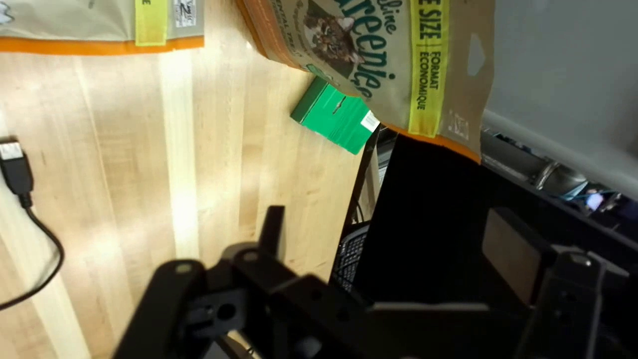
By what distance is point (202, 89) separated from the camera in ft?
1.082

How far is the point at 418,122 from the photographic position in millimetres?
263

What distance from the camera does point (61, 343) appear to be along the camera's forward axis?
38.0 cm

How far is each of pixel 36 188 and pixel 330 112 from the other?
0.284m

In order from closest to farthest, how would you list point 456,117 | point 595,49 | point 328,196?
1. point 456,117
2. point 328,196
3. point 595,49

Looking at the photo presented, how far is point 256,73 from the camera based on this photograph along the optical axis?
35.6cm

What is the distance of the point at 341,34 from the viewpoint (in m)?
0.230

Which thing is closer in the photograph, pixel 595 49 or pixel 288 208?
pixel 288 208

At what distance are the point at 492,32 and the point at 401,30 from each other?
48 mm

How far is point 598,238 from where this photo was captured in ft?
2.132

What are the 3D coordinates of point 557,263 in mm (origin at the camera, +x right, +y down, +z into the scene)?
(75, 26, 115)

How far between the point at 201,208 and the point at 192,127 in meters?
0.102

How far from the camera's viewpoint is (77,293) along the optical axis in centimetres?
36.0

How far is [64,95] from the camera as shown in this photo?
0.867ft

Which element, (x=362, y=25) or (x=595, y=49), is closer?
(x=362, y=25)

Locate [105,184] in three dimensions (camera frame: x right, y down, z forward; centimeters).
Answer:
(-18.7, 0.4, 31.9)

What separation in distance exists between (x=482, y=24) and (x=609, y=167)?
0.980 meters

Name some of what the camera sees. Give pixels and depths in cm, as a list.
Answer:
- green box [337, 119]: 43.7 cm
- USB plug [15, 169]: 26.4 cm
